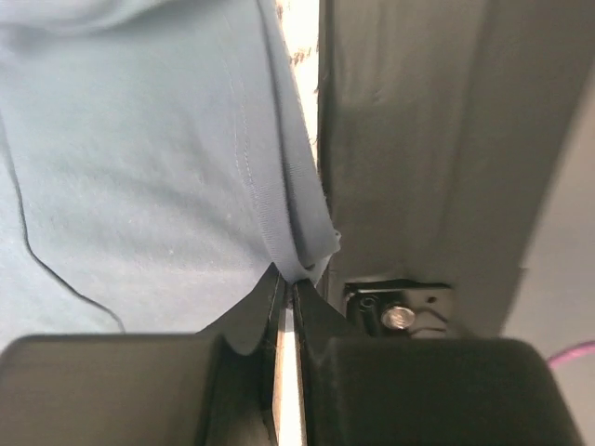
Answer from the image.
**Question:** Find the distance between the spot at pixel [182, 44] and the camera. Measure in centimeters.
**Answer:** Roughly 15.5cm from the viewpoint.

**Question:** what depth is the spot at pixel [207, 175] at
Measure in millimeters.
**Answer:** 186mm.

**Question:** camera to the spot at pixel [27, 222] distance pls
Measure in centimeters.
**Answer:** 20.2cm from the camera.

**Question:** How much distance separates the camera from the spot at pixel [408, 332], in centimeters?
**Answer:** It's roughly 25.0cm from the lens.

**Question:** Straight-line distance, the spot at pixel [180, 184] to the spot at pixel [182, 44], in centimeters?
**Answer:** I get 6.7cm.

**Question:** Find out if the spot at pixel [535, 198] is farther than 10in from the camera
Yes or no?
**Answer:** No

